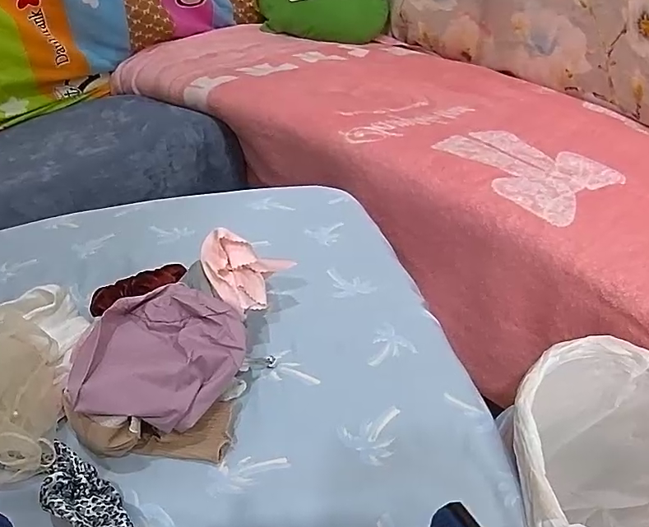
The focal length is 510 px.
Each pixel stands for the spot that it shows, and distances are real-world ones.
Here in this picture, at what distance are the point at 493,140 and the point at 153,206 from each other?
0.482 metres

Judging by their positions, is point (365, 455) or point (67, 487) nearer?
point (67, 487)

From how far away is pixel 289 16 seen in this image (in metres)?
1.251

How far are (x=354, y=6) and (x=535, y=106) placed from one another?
59.5 cm

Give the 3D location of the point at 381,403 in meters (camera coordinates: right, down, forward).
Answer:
(0.043, 0.100, 0.358)

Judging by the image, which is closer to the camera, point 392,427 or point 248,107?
point 392,427

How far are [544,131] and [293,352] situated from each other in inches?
24.50

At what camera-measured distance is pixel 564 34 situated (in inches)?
37.62

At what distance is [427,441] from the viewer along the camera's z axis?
331 mm

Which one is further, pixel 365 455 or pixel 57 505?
pixel 365 455

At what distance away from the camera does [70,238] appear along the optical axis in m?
0.527

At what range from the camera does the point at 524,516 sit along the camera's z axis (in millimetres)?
282

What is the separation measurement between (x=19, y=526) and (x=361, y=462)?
231 mm

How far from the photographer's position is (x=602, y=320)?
0.462 metres

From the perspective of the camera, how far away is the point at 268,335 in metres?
0.410

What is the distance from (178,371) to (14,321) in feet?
0.554

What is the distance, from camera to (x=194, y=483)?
290 millimetres

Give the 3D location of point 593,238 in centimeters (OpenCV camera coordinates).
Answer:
(30.2, -4.2, 51.0)

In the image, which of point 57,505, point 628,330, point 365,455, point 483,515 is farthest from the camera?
point 628,330

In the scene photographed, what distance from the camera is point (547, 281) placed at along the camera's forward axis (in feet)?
1.647

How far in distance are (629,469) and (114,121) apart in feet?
3.270

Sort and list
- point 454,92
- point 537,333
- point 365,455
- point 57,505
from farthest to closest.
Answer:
point 454,92 → point 537,333 → point 365,455 → point 57,505

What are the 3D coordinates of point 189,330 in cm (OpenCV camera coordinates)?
(-8.9, 4.4, 32.5)
